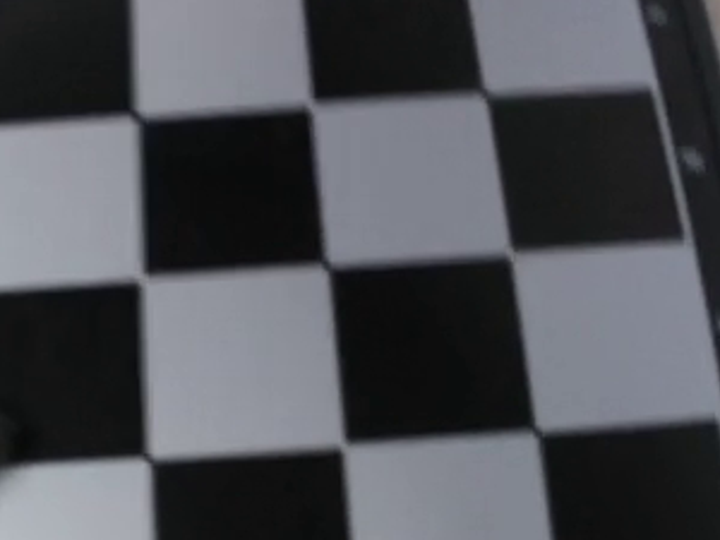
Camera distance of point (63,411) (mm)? About 195 mm from the camera.
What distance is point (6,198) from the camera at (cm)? Close to 20.8 cm.
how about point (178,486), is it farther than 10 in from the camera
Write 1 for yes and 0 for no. 0
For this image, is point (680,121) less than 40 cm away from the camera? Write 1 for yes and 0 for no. 1
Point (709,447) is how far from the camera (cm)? 20.2 cm.
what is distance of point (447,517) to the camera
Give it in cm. About 19.4 cm.
